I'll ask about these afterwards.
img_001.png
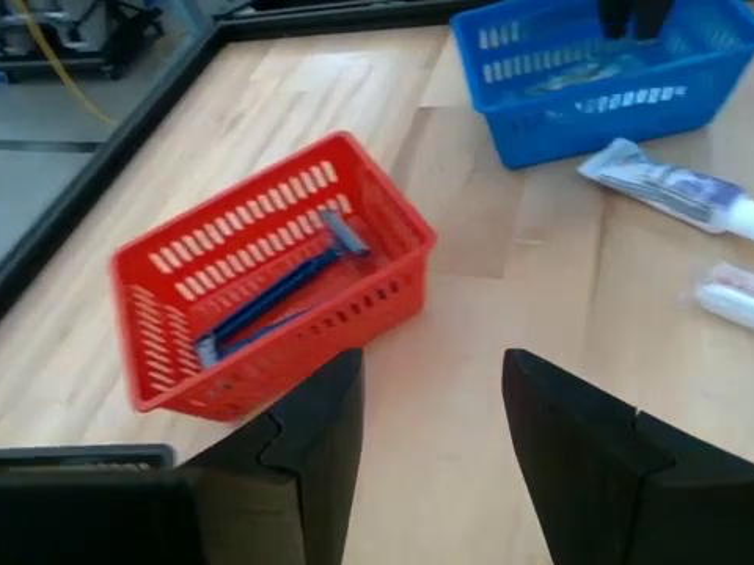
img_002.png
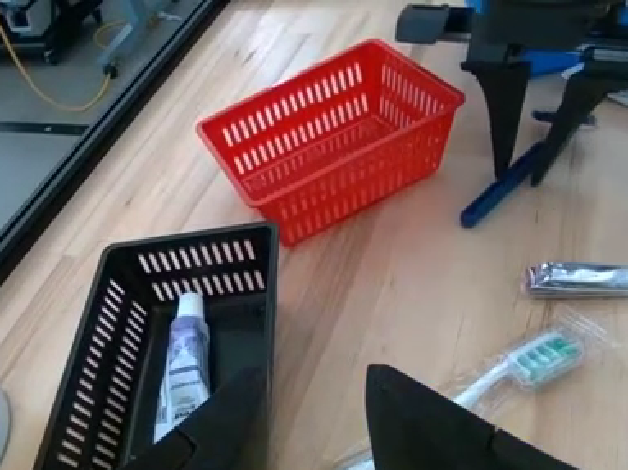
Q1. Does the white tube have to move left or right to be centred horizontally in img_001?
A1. left

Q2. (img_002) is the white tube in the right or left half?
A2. left

